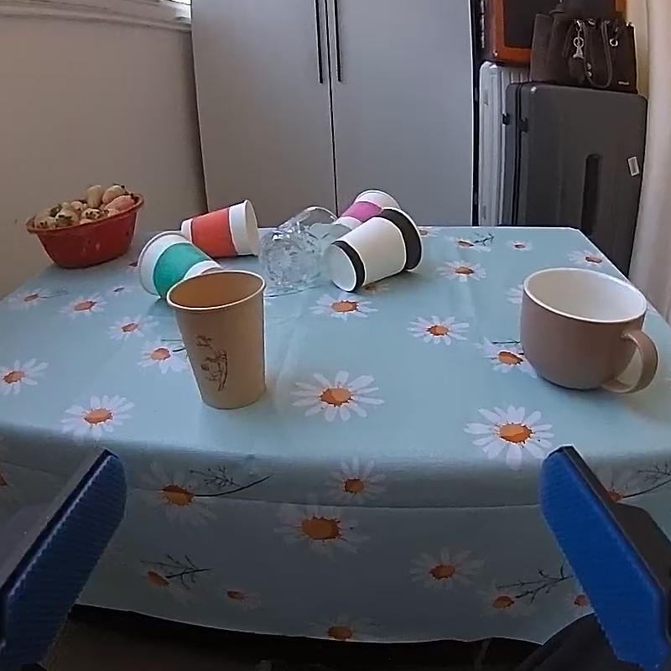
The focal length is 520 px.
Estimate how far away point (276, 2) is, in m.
1.596
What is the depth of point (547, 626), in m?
0.377
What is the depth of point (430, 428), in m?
0.344
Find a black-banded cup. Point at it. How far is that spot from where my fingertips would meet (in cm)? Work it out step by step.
Where the fingertips would meet: at (333, 455), depth ≈ 12.9 cm
Black-banded cup: at (374, 253), depth ≈ 54.2 cm
Forward = object depth - fingertip depth = 54.2 - 12.9 = 41.3 cm
Right of the fingertips ≈ 4.7 cm
Down from the fingertips ≈ -9.9 cm
Total distance = √(forward² + right² + down²) = √(41.3² + 4.7² + (-9.9)²) = 42.7 cm
